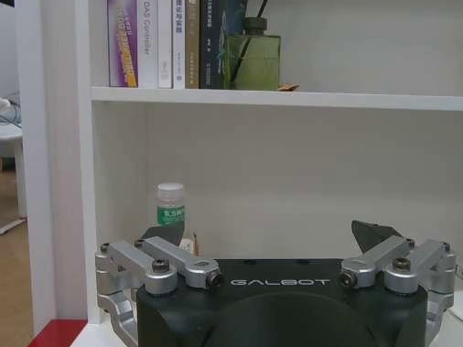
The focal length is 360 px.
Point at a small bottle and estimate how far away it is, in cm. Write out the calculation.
Location: (170, 192)
Endpoints: (158, 222), (186, 216)
Size in the image = √((186 − 158)² + (222 − 216)²) = 29 px
Physical size ≈ 4.1 cm
Depth = focal length × physical size ÷ size in the image = 360 × 4.1 ÷ 29 = 50.9 cm
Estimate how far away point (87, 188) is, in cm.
49.2
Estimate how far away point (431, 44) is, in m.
0.69
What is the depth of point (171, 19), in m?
0.51
